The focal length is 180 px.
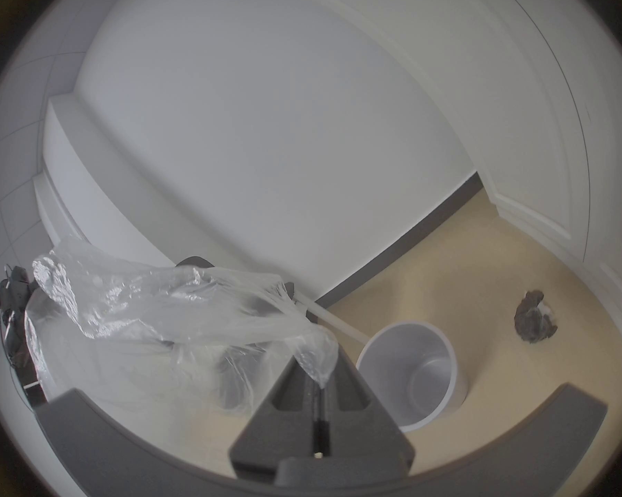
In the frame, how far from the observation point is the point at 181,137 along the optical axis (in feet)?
2.134

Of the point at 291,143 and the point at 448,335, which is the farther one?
the point at 291,143

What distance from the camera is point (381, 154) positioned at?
2.036ft

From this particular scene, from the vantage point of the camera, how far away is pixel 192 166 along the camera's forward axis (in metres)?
0.724

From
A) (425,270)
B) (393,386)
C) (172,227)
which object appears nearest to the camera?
(393,386)

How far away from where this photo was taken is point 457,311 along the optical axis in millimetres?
445

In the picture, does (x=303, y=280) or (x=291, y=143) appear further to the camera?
(x=303, y=280)

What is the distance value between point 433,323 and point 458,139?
0.732 metres

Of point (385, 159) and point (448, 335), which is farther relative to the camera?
point (385, 159)

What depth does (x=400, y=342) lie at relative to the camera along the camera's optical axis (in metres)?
0.380

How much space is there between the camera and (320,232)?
0.827 m

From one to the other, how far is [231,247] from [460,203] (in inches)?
46.05

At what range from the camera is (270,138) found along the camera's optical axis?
0.641 meters

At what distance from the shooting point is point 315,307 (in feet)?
1.759

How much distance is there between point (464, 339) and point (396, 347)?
226 mm

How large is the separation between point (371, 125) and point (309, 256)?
649mm

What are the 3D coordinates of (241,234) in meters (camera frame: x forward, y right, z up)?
(0.883, -0.354, 0.071)

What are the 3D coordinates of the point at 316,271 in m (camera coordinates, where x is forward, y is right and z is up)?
(0.945, 0.029, -0.123)

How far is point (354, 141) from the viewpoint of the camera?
0.612 m

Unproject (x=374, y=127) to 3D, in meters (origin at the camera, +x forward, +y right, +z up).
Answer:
(0.573, 0.236, 0.457)

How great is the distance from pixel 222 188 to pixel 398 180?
784 millimetres

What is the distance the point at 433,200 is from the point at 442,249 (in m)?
0.224

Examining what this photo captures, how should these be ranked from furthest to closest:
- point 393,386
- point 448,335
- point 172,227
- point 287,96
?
point 172,227 → point 287,96 → point 448,335 → point 393,386
